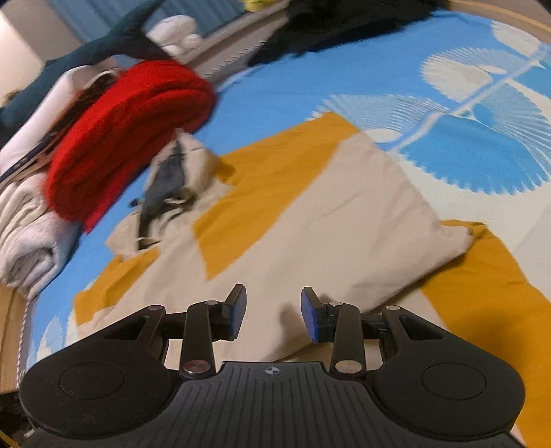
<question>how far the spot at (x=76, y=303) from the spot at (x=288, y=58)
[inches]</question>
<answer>About 32.9 in</answer>
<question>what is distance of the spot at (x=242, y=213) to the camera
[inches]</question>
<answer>About 12.1 in</answer>
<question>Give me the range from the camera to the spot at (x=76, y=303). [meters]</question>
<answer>About 0.383 m</answer>
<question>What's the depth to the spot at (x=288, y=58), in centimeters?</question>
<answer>About 64.5 cm</answer>
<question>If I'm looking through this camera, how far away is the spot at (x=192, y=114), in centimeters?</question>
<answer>About 60.1 cm</answer>
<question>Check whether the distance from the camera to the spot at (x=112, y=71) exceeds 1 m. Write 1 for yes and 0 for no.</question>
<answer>0</answer>
